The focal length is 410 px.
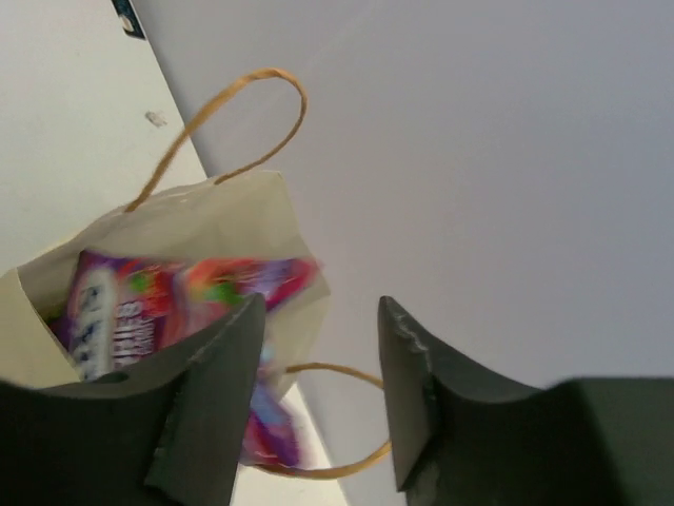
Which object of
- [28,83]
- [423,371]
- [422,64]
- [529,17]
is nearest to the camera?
[423,371]

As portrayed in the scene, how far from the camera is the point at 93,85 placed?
560 mm

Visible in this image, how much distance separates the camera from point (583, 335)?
408 mm

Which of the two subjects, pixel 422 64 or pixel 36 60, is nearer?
pixel 422 64

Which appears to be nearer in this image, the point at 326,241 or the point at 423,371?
the point at 423,371

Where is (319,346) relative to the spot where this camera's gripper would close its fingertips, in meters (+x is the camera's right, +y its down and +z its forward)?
(-0.020, 0.110, 0.453)

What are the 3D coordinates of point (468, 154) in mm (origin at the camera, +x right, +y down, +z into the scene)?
(140, -112, 441)

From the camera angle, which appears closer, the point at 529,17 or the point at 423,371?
the point at 423,371

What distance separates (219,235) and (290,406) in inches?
13.75

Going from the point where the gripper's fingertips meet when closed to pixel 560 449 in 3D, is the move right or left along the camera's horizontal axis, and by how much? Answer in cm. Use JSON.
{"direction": "right", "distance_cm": 2.6}

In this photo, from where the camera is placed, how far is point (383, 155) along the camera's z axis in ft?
1.62

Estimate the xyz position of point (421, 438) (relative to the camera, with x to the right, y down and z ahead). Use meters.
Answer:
(0.016, 0.034, 0.078)

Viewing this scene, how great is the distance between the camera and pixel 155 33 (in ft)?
2.20

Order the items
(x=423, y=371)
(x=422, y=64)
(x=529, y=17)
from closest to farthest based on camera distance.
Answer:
(x=423, y=371) → (x=529, y=17) → (x=422, y=64)

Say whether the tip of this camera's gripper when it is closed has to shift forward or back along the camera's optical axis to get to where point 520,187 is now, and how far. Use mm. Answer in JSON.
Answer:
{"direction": "forward", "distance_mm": 269}

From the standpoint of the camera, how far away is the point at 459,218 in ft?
1.50

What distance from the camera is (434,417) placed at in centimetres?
6.8

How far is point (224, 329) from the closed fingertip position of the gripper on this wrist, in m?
0.05

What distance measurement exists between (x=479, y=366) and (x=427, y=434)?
2.1 centimetres

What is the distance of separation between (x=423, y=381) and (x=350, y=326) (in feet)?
1.62

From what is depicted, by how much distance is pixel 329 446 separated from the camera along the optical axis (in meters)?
0.62

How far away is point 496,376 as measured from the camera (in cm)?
7.9

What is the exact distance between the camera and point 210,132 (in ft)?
2.13

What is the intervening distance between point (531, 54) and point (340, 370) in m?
0.44

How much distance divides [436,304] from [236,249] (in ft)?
0.84

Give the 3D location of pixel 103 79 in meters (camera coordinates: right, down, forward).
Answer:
(-0.330, -0.254, 0.576)

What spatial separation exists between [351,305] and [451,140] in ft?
0.80
